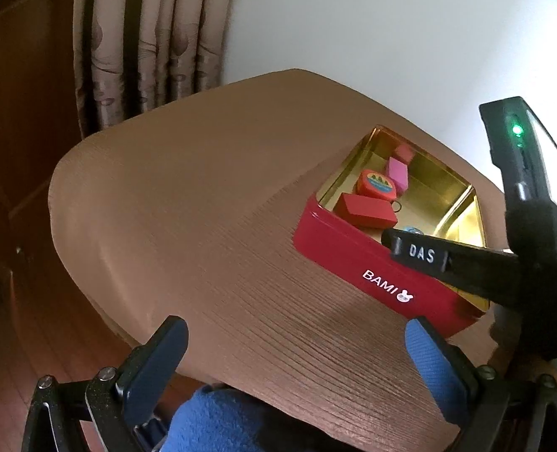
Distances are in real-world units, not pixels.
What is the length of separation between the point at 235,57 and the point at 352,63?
0.376 m

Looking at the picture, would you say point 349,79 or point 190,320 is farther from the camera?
point 349,79

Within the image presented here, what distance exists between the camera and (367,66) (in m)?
0.484

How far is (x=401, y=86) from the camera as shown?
46.2cm

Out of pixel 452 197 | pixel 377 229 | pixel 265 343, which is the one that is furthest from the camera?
pixel 452 197

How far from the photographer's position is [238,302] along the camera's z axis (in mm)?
200

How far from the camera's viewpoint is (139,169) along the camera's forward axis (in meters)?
0.272

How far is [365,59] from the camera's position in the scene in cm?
47.6

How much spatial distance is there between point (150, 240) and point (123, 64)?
606mm

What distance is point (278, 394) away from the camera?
0.510ft

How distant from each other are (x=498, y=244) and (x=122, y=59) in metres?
0.923

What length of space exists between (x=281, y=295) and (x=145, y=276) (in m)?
0.117

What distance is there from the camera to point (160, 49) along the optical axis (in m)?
0.541

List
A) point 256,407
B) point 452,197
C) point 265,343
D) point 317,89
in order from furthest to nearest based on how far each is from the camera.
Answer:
1. point 317,89
2. point 452,197
3. point 265,343
4. point 256,407

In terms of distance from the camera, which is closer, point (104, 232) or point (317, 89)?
point (104, 232)

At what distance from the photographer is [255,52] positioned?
0.626m

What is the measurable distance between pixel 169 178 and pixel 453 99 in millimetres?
538

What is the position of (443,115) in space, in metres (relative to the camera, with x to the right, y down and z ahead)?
(0.345, -0.244, 0.436)

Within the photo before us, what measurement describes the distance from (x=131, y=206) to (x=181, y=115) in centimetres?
19.7

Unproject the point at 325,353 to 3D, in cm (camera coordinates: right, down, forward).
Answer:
(3.5, 9.7, 17.9)

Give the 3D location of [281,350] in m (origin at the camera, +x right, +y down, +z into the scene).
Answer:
(0.001, 0.092, 0.177)

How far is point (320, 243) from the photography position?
0.205 m
